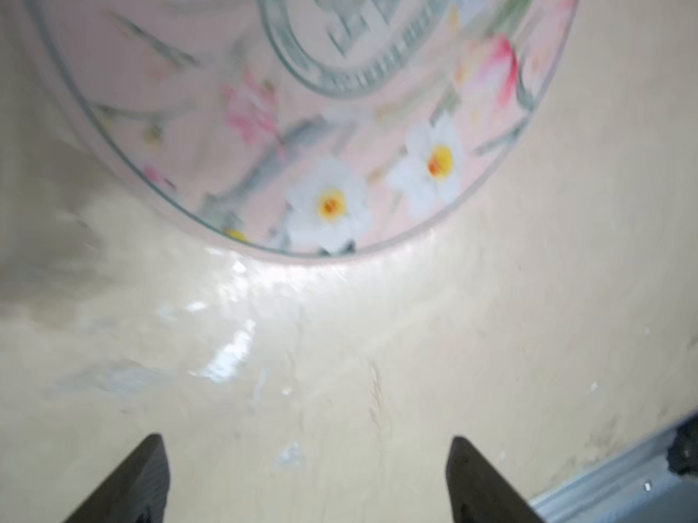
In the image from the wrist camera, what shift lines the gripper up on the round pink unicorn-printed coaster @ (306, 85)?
0.005 meters left, then 0.080 meters up
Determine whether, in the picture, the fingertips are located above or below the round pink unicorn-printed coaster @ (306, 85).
below
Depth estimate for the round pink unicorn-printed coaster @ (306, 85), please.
0.113 meters
